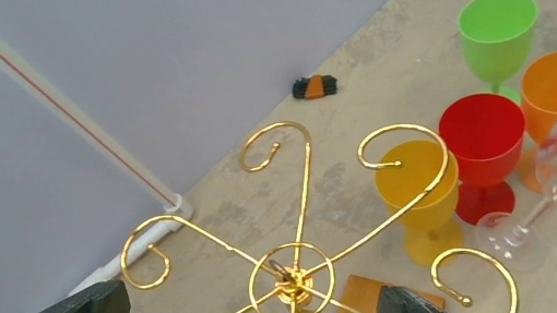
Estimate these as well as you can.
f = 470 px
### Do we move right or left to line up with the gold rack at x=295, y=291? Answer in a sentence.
For alignment with the gold rack at x=295, y=291, the direction of travel is right.

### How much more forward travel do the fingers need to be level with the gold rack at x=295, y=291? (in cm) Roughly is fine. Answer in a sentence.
In the gripper's forward direction, the gap from the tips to the gold rack at x=295, y=291 measures 8 centimetres.

